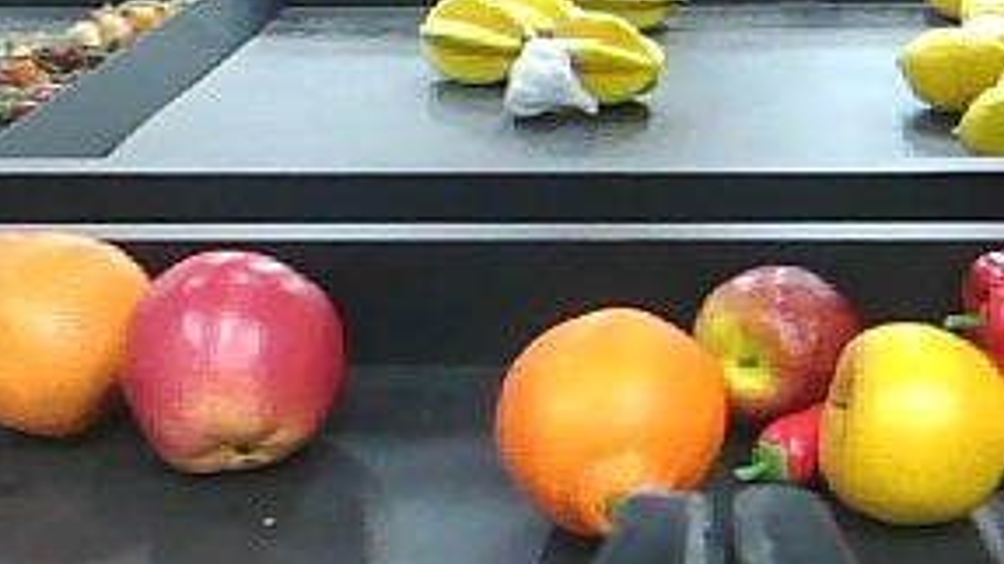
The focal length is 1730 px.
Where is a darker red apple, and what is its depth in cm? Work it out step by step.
Position in the image: (239, 338)
Edge pixels: (127, 360), (344, 360)
Size in the image = 344 − 127 = 217 px
True size ≈ 9.1 cm
Distance = focal length × true size ÷ size in the image = 1730 × 9.1 ÷ 217 = 72.5 cm
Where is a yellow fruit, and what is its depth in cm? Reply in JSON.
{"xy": [470, 33], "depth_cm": 137.6}
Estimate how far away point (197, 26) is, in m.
1.464
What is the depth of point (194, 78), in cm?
142.5
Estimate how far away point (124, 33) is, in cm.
146.4
